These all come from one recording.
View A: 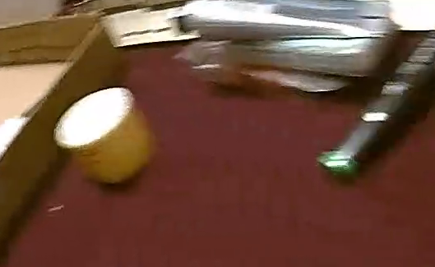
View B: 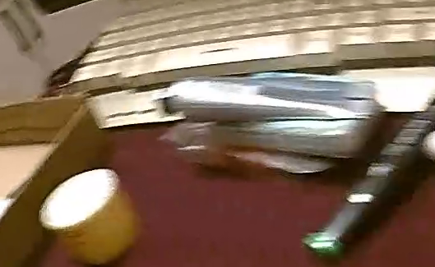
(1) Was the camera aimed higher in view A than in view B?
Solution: no
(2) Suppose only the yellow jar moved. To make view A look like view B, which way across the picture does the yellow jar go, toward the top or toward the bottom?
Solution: toward the bottom
